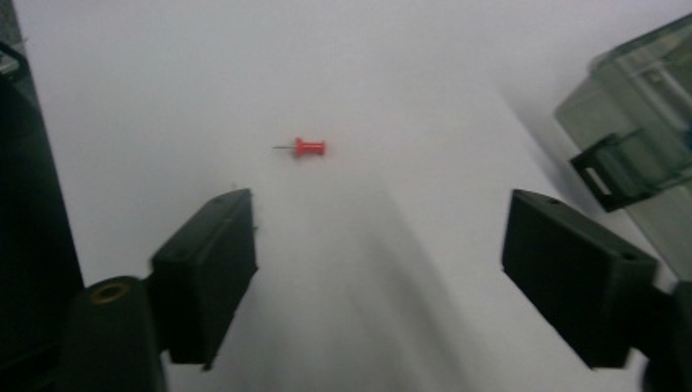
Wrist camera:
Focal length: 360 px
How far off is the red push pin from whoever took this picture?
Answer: 6.2 in
